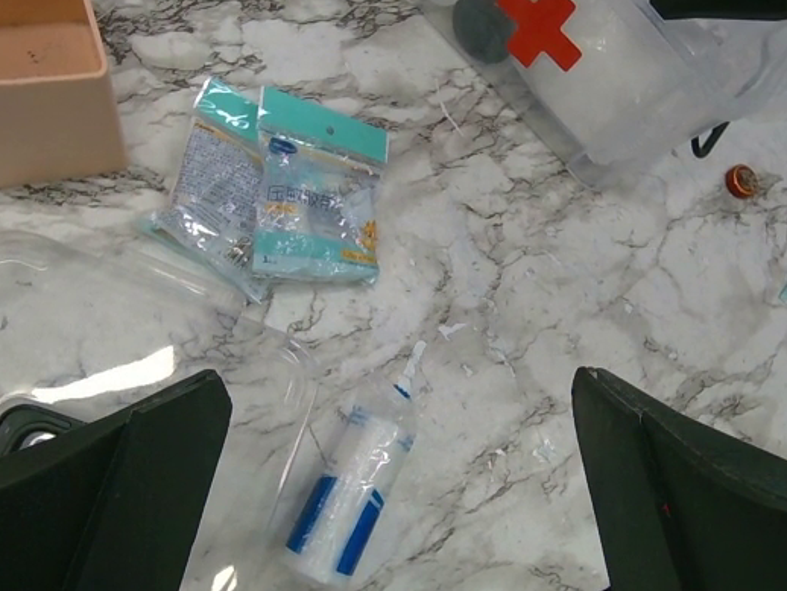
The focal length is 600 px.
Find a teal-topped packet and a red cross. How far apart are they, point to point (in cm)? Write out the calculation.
Teal-topped packet: at (325, 158), depth ≈ 31.8 cm
Red cross: at (538, 18), depth ≈ 32.3 cm
Difference in the image plane ≈ 13.9 cm
Depth difference = 32.3 − 31.8 = 0.5 cm
Straight-line distance = √(difference in the image plane² + depth difference²) = √(13.9² + 0.5²) = 13.9 cm
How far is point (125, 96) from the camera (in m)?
0.30
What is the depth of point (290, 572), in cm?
29.1
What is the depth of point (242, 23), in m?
0.34
